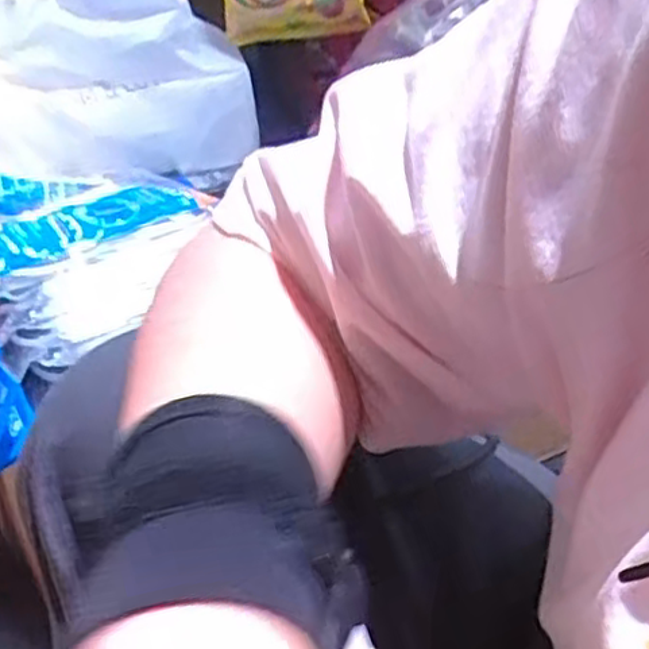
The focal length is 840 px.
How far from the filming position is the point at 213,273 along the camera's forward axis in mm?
334

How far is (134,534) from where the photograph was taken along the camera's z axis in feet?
0.703

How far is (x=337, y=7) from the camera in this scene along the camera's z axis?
3.462 feet

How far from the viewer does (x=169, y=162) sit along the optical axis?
1077 mm

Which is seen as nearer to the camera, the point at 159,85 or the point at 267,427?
the point at 267,427

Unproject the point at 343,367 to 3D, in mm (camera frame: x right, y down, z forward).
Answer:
(7, 17, 309)

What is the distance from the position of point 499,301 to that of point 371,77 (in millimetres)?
108

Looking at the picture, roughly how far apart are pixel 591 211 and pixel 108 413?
26.8 centimetres

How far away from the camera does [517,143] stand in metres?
0.225

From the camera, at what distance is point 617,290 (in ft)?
0.738

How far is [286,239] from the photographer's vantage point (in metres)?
0.315

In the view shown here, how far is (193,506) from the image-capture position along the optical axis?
0.216 meters

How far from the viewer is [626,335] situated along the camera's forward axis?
23.2 centimetres

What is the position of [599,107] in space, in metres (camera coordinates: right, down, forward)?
(0.067, -0.052, 0.212)

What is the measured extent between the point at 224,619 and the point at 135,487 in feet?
0.182

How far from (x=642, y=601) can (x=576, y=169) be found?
0.368 feet

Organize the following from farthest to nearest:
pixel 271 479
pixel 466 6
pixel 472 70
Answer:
pixel 466 6, pixel 472 70, pixel 271 479

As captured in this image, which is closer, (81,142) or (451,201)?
(451,201)

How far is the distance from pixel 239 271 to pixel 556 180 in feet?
0.475

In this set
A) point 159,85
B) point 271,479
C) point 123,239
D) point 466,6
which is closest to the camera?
point 271,479

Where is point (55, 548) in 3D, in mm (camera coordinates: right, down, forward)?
(-123, 103, 381)

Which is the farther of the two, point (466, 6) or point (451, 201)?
point (466, 6)

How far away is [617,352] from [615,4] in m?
0.088
